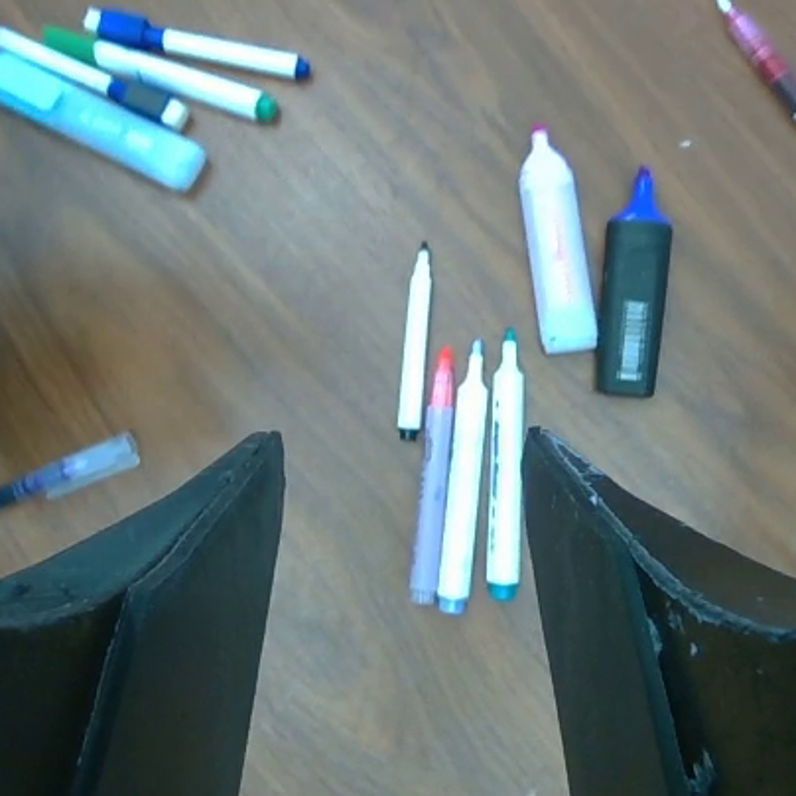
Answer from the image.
Judging by the image, how wide do you think the blue highlighter at pixel (639, 233) is? [cm] A rough figure will do.
around 3 centimeters
How far away does the teal highlighter at pixel (18, 85) sit from the point where this was shot? [cm] A rough figure will do.
around 36 centimeters
If I drew a straight line from the teal highlighter at pixel (18, 85) to the white pen at pixel (473, 397), how long would it be? [cm] A rough figure will do.
around 26 centimeters
Find the depth of the blue highlighter at pixel (639, 233). [cm] A rough figure will do.
around 32 centimeters
How far back from the lens is the green cap at pixel (79, 46)? [cm] A rough figure will do.
around 37 centimeters
